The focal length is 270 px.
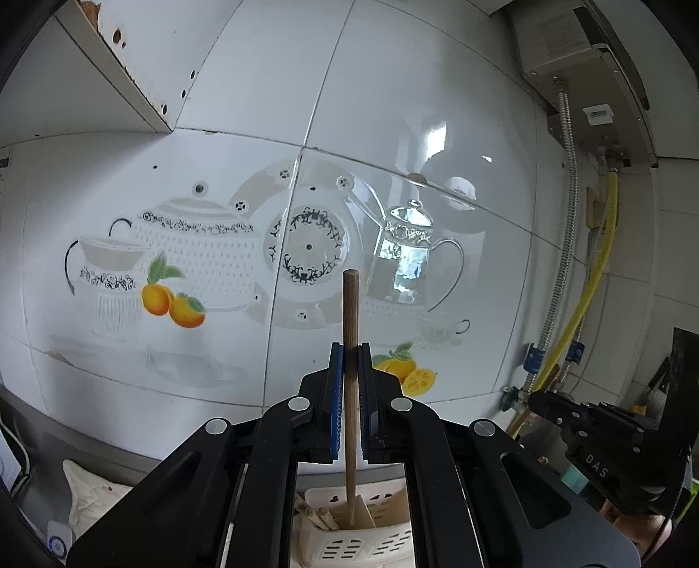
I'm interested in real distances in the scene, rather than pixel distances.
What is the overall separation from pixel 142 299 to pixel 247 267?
0.11m

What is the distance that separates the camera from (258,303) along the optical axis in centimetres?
22.5

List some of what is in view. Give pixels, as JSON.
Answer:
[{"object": "slotted holder", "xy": [354, 544]}]

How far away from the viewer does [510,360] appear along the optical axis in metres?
0.36

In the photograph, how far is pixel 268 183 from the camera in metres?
0.21

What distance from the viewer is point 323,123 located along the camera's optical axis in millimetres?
215

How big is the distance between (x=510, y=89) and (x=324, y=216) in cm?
36.7

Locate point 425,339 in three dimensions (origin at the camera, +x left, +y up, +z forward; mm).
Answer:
(-83, -63, 290)

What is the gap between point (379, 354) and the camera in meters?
0.27

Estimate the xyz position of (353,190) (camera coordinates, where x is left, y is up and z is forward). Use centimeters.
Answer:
(-0.1, 8.4, 23.6)

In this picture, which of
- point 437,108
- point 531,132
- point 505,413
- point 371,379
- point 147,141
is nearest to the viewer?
point 371,379

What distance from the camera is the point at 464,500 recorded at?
41 mm

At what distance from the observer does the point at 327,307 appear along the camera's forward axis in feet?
0.81

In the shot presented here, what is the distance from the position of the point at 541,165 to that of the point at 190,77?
47.8 centimetres

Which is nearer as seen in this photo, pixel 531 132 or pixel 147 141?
pixel 147 141

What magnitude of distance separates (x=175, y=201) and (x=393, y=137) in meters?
0.21

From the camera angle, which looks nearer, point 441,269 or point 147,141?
point 147,141

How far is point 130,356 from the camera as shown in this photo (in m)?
0.19
